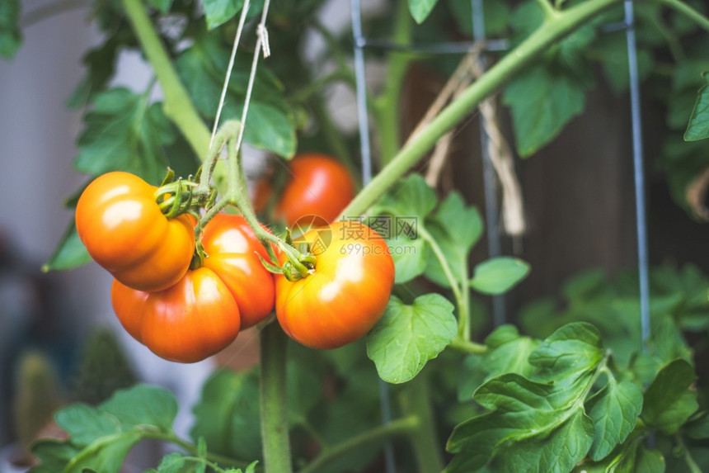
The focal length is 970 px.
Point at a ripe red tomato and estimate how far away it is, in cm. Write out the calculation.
Location: (180, 315)
Endpoints: (115, 312), (239, 319)
Apparent size = √((239 - 115)² + (319 - 312)²) = 124 px
Physical size ≈ 6.5 cm
Distance = focal length · physical size / apparent size = 970 · 6.5 / 124 = 50.8 cm
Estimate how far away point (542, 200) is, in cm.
93.4
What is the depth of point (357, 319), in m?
0.511
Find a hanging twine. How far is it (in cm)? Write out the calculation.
Location: (494, 142)
Endpoints: (451, 76), (517, 236)
Apparent size = √((517 - 451)² + (236 - 76)²) = 173 px
Physical size ≈ 12.9 cm
Distance = focal length · physical size / apparent size = 970 · 12.9 / 173 = 72.3 cm
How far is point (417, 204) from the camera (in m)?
0.618
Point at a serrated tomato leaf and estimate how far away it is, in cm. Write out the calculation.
Location: (263, 99)
Endpoints: (185, 49), (294, 144)
Apparent size = √((294 - 185)² + (144 - 49)²) = 145 px
Physical size ≈ 9.5 cm
Distance = focal length · physical size / apparent size = 970 · 9.5 / 145 = 63.6 cm
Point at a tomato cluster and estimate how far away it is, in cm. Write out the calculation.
Location: (234, 266)
Endpoints: (88, 251), (392, 276)
Apparent size = √((392 - 88)² + (276 - 251)²) = 305 px
Physical size ≈ 16.0 cm
Distance = focal length · physical size / apparent size = 970 · 16.0 / 305 = 50.9 cm
